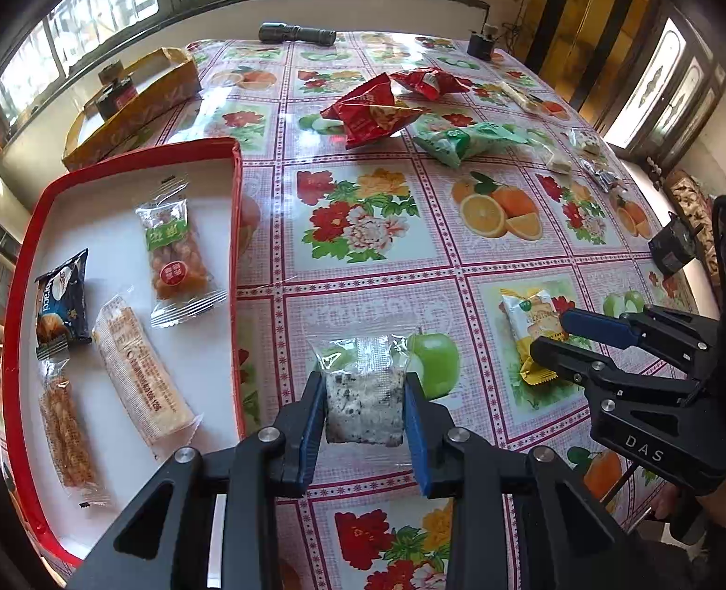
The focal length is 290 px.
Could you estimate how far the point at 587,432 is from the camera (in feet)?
0.47

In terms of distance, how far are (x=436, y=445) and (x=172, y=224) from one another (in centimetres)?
18.2

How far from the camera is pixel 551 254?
0.21 metres

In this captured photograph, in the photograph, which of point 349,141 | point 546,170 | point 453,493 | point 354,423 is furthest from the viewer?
point 546,170

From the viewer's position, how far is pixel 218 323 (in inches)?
5.70

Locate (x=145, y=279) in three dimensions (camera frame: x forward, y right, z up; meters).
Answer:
(0.138, -0.131, 0.011)

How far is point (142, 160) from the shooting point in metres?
0.16

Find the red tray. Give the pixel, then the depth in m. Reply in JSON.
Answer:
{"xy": [232, 232], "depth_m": 0.144}

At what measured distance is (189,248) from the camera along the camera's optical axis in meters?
0.15

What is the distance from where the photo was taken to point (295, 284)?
0.590 ft

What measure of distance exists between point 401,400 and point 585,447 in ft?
0.53

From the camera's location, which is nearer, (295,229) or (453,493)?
(453,493)

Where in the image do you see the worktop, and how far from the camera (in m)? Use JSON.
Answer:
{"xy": [461, 270], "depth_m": 0.194}

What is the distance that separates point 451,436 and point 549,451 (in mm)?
31

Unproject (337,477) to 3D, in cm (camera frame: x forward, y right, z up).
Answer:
(13.5, -1.4, -10.0)

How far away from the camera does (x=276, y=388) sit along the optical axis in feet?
0.50

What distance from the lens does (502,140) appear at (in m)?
0.24

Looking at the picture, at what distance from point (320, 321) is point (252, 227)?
86mm

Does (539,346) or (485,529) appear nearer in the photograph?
(485,529)
